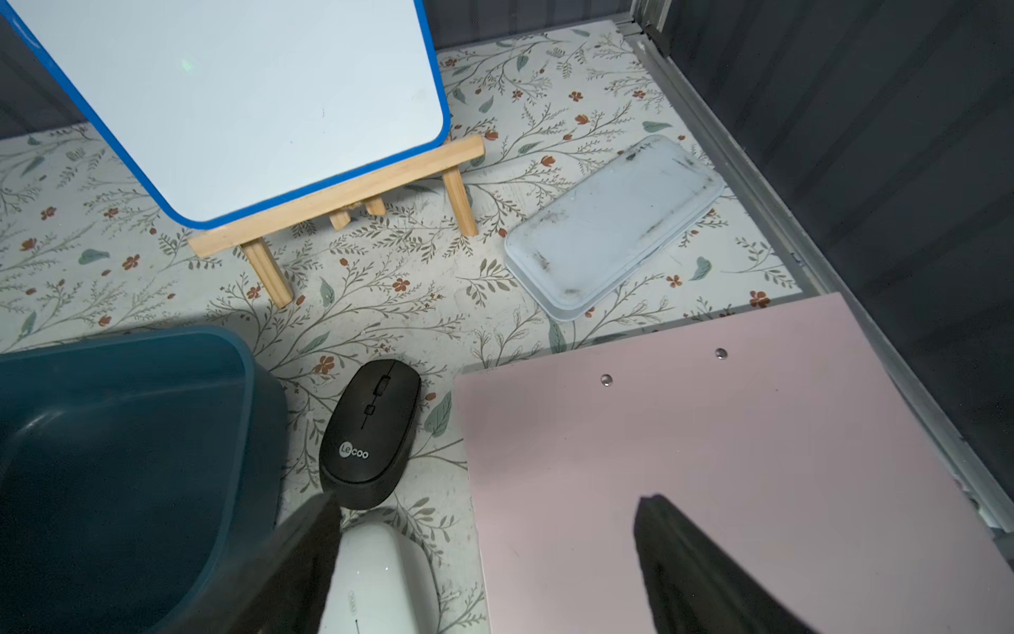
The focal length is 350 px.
### Planning a pinch grasp on the black mouse seen at 371,426: how wide is it?
6.0 cm

### What's the distance from my viewpoint to the white mouse seen at 382,595?
20.2 cm

